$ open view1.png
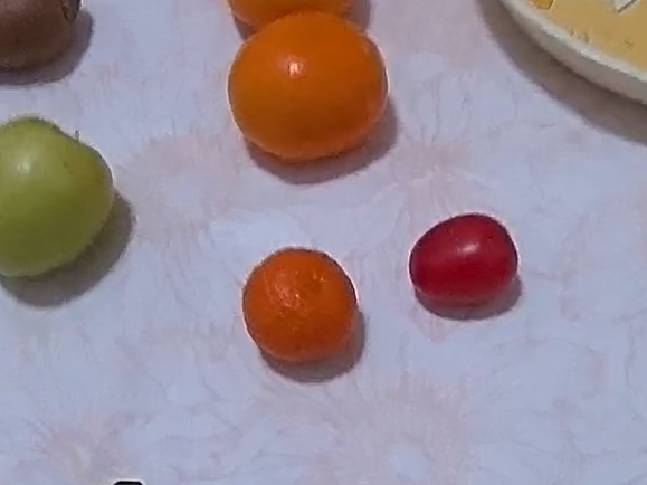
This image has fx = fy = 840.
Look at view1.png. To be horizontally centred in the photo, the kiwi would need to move right.
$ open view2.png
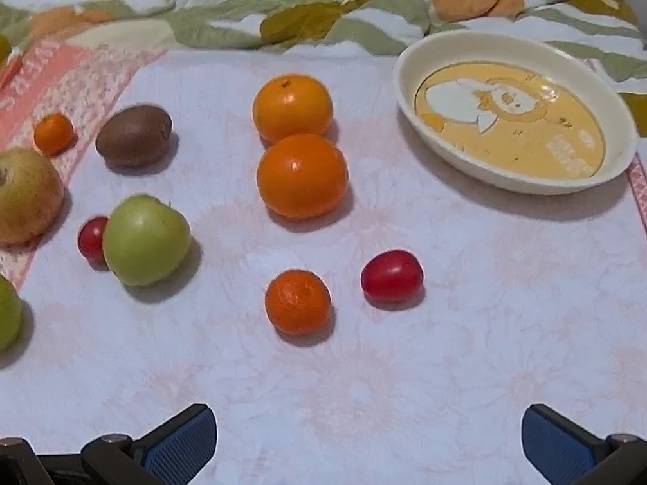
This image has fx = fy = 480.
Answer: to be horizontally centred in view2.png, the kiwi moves right.
